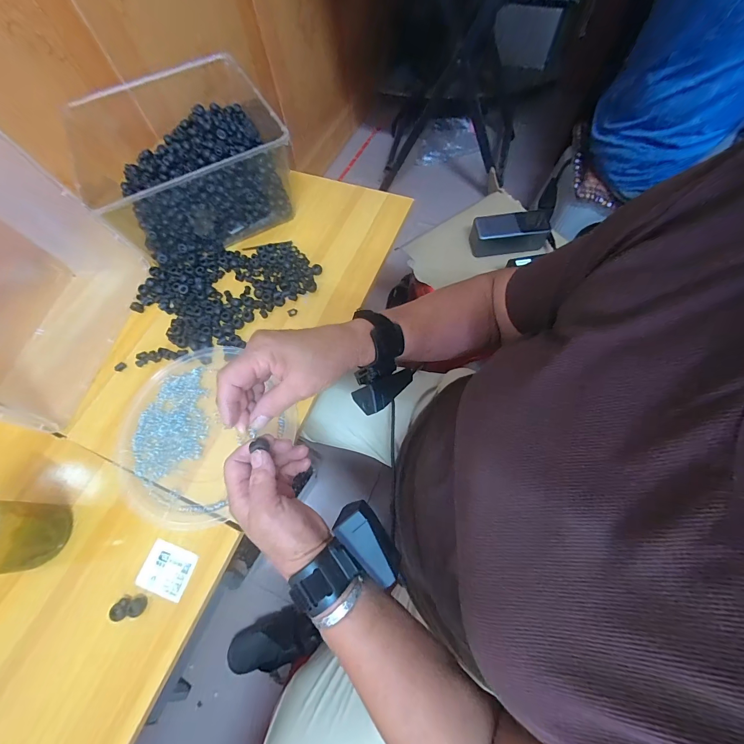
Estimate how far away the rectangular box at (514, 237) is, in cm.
62.0
